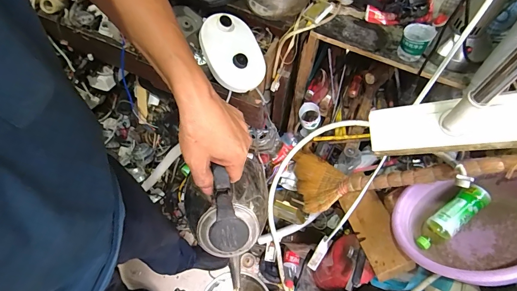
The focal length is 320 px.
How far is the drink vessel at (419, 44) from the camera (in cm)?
73.7
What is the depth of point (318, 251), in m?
1.01
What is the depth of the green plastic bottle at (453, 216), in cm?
81.1
